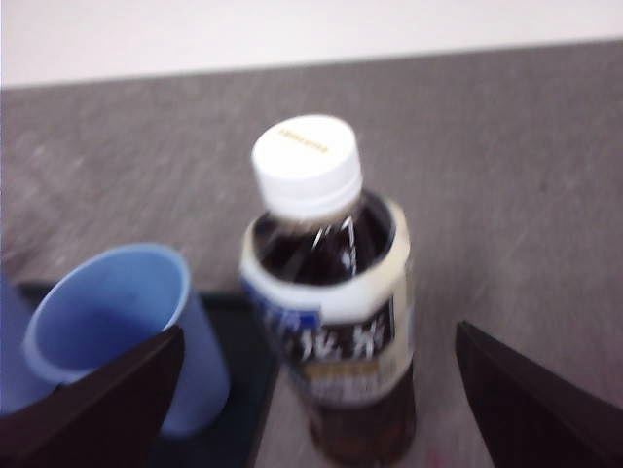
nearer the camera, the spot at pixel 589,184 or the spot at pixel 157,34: the spot at pixel 589,184
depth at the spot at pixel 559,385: 0.086 m
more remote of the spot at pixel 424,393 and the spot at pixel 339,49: the spot at pixel 339,49
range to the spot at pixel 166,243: 0.408 m
